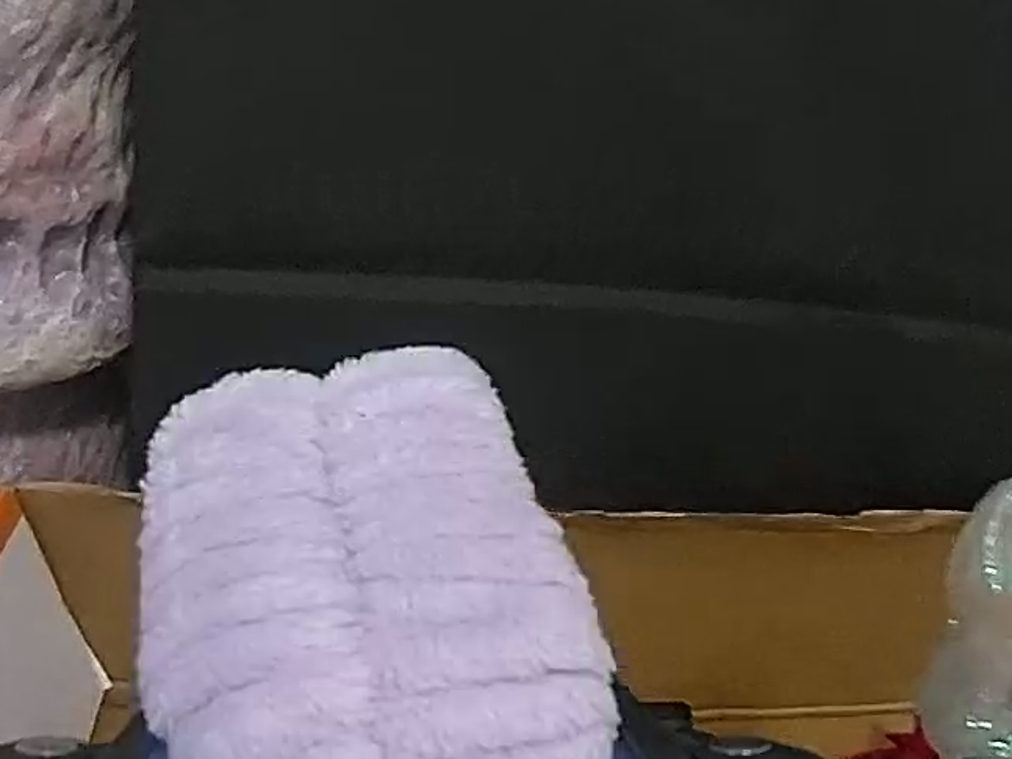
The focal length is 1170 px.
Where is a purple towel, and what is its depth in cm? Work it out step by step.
Pixel: (374, 683)
Endpoints: (140, 710), (613, 659)
Apparent size = √((613 − 140)² + (710 − 659)²) = 476 px
True size ≈ 5.2 cm
Depth = focal length × true size / apparent size = 1170 × 5.2 / 476 = 12.8 cm
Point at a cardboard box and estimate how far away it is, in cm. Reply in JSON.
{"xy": [765, 604], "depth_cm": 30.6}
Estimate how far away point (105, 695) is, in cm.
31.6
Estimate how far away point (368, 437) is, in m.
0.15
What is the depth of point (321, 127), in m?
0.27
